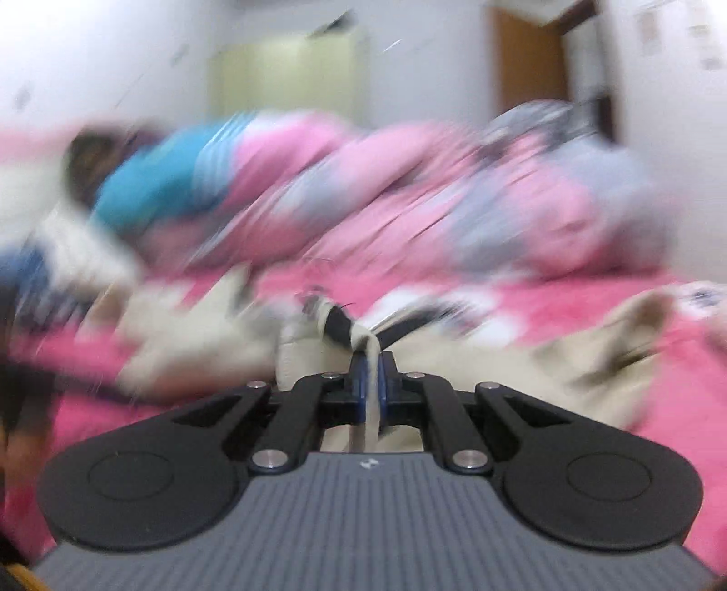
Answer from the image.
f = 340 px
The spot at pixel (285, 82) has a depth from the camera of 6.9 ft.
The distance of the spot at pixel (357, 255) from the spot at pixel (174, 67) is about 7.1 ft.
Checking the spot at pixel (311, 154) against the spot at pixel (118, 91), the one with less depth is the spot at pixel (311, 154).
The spot at pixel (210, 78) and the spot at pixel (118, 91) are 3.3 ft apart.
From the spot at pixel (286, 221) to the spot at pixel (311, 154) it is 0.6 ft.
From the viewpoint, the spot at pixel (174, 67) is farther than the spot at pixel (286, 221) by approximately 3.2 ft.
In the depth comparison of the spot at pixel (210, 78) and the spot at pixel (357, 255), the closer one is the spot at pixel (357, 255).
